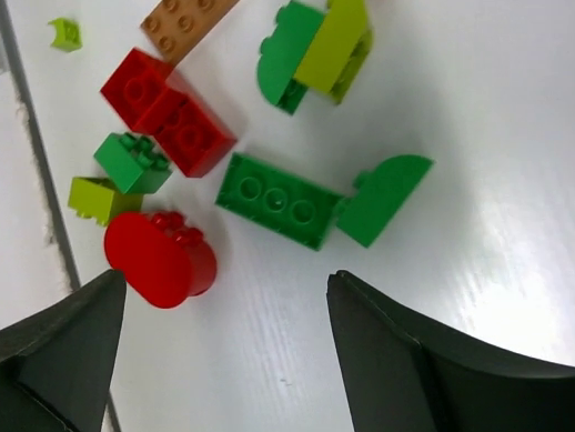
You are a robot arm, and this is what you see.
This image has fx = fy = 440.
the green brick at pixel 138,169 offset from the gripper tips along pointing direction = 3.8 inches
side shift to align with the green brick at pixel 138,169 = 1.9 inches to the left
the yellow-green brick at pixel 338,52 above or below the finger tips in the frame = above
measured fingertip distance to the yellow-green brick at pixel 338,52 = 4.7 inches
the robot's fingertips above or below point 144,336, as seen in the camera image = above
